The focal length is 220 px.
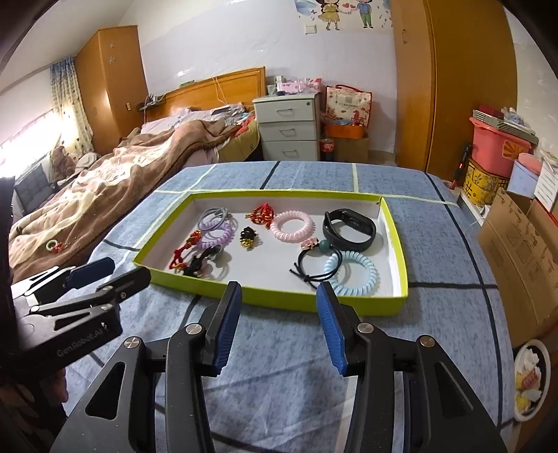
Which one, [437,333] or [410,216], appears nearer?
[437,333]

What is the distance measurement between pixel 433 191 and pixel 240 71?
174.7cm

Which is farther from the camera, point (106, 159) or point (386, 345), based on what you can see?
point (106, 159)

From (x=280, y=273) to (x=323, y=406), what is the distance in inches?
5.21

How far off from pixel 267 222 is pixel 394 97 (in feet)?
5.58

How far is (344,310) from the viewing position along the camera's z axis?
91 millimetres

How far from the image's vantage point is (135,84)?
60.05 inches

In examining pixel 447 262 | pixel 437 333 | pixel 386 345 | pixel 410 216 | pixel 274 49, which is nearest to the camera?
pixel 386 345

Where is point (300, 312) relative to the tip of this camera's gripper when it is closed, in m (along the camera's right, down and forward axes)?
(0.019, 0.031, 0.049)

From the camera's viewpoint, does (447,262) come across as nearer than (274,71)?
Yes

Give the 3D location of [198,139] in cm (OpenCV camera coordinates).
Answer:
(-35.8, -42.7, 86.1)

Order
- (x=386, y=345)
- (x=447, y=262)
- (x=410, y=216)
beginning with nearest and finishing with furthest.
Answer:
(x=386, y=345)
(x=447, y=262)
(x=410, y=216)

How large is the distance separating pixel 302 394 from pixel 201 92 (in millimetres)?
2131

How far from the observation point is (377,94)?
1272 millimetres

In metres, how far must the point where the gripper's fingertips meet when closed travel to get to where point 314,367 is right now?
0.07

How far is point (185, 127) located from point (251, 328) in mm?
1086

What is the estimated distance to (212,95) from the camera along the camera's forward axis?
5.093 ft

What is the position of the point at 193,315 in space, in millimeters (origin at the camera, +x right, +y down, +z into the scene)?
(-80, 77, 184)

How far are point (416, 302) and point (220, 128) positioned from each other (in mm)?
1381

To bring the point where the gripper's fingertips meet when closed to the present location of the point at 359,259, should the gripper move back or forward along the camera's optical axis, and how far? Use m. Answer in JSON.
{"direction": "forward", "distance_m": 0.077}

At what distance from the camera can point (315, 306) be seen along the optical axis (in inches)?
6.53

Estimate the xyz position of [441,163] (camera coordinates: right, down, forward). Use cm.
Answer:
(80.0, -34.4, 78.0)

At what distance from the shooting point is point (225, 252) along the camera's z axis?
0.24 metres

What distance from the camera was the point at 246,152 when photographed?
1.26 m

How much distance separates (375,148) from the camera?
1.57 meters

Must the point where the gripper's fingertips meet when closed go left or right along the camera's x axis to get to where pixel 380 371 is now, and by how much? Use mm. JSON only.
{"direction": "right", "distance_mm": 32}

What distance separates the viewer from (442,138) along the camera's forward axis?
2.307 ft
